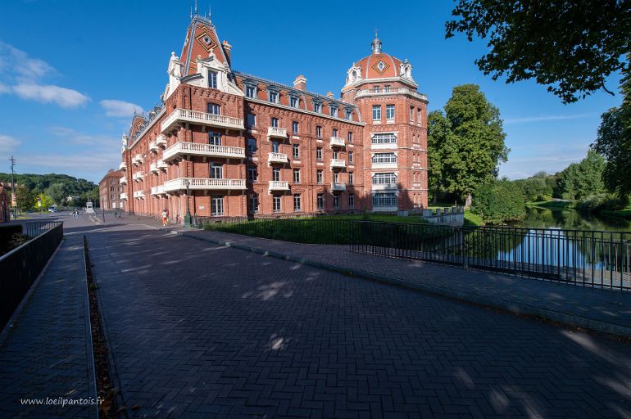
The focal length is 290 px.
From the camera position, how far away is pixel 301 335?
4.62 m

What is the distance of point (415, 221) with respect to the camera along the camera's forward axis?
1001 inches

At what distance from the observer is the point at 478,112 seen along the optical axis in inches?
1544

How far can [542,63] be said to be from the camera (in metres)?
7.02

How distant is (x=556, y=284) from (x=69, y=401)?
9251mm

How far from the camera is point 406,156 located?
1496 inches

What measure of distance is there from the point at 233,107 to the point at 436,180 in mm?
32698

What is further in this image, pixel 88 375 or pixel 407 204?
pixel 407 204

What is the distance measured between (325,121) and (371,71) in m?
10.0

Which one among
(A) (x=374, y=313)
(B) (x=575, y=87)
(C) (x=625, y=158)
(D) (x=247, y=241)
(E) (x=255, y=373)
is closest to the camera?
(E) (x=255, y=373)

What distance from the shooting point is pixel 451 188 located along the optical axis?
40.6 metres

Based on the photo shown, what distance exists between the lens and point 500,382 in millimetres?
3348

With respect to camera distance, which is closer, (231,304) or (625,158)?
(231,304)

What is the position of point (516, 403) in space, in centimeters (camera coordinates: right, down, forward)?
(210, 202, 301)

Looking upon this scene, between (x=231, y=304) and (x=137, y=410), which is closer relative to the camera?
(x=137, y=410)

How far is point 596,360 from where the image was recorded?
3.81 m

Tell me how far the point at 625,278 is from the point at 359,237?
8.15m

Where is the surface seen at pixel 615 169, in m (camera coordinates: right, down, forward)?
(27.27, -3.61, 26.22)

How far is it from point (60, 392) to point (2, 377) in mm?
962

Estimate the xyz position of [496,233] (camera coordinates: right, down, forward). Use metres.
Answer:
(5.44, 0.73, 8.70)

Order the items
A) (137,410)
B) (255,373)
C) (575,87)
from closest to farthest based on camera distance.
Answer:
(137,410), (255,373), (575,87)

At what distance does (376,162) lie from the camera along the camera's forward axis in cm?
3962

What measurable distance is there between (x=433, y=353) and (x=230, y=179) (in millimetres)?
26625
